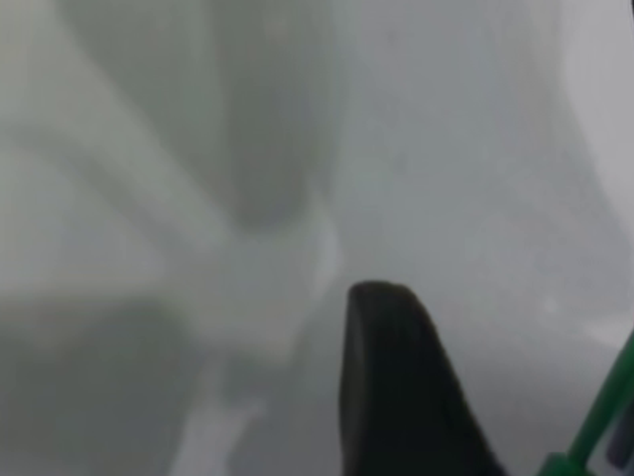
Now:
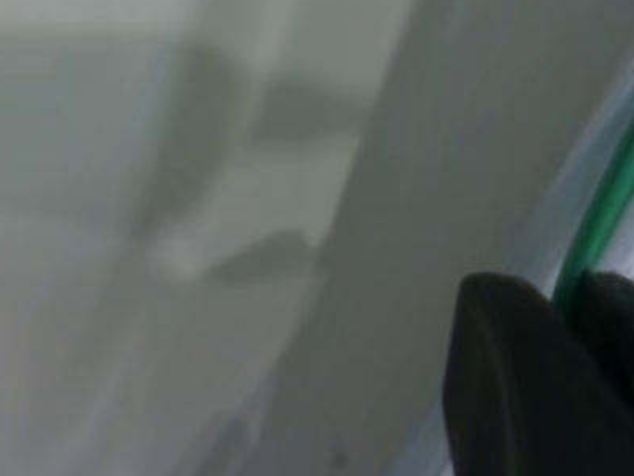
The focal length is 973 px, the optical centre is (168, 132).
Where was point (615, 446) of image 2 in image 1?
on the gripper
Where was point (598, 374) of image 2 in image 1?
on the gripper
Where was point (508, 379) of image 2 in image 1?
on the gripper
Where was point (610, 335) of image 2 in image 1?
on the gripper
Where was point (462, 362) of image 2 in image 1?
on the gripper
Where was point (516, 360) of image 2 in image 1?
on the gripper
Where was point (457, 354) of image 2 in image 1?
on the gripper
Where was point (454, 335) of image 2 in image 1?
on the gripper
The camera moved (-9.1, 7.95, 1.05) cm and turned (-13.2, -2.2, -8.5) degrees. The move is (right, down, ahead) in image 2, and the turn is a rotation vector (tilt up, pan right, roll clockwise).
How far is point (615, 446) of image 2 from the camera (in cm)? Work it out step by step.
In image 1: it moves with the camera, so can't triangulate
Estimated depth ≈ 9.0 cm
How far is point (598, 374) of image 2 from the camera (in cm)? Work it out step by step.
In image 1: it moves with the camera, so can't triangulate
Estimated depth ≈ 10.2 cm
